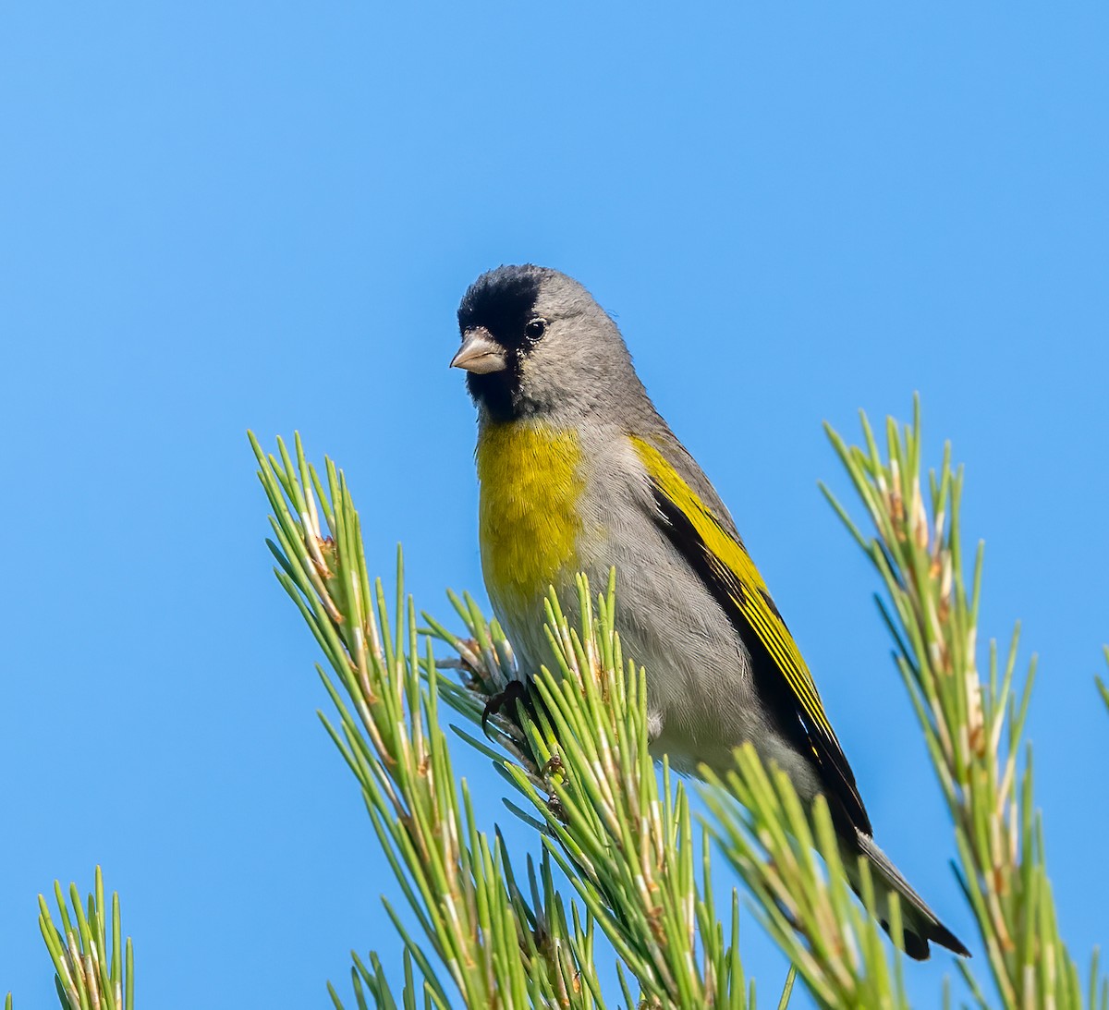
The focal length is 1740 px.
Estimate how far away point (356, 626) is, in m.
0.150
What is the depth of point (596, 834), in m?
0.150
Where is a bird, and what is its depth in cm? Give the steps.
Pixel: (655, 541)
Endpoints: (467, 292), (916, 957)
Apparent size = sqrt((916 - 467)^2 + (957 - 292)^2) = 802 px
Real size ≈ 11.3 cm
Distance = focal length * real size / apparent size = 1740 * 11.3 / 802 = 24.5 cm
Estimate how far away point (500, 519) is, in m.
0.239
